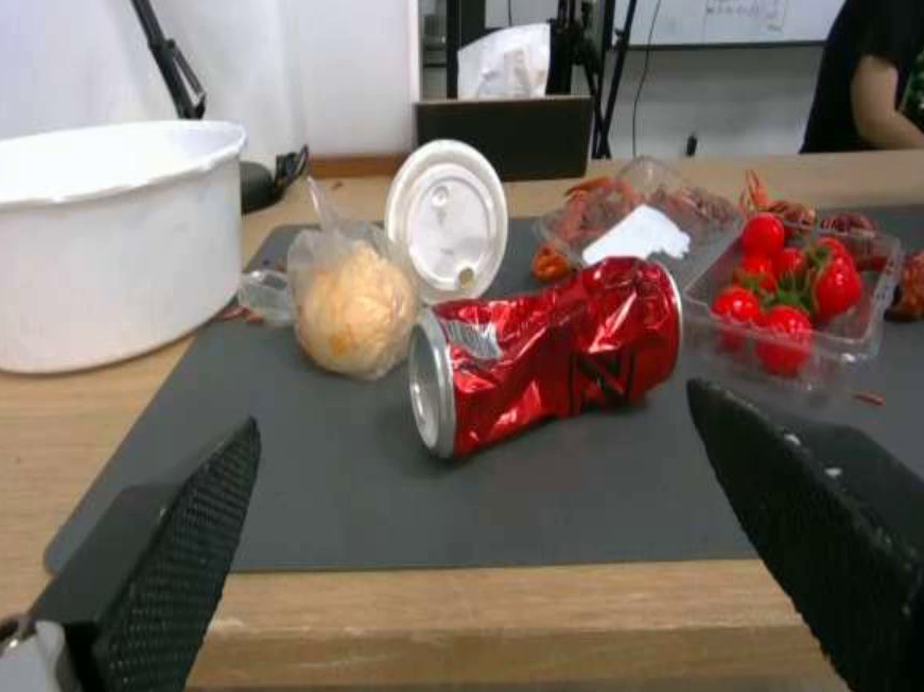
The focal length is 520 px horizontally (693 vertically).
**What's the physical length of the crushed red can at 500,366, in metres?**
0.140 metres

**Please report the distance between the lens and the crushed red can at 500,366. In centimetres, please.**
24.2 centimetres

